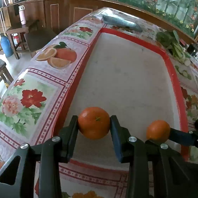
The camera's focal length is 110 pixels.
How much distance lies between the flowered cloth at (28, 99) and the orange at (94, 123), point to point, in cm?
10.9 cm.
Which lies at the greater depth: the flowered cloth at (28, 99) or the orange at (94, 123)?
The flowered cloth.
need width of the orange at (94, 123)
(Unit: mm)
33 mm.
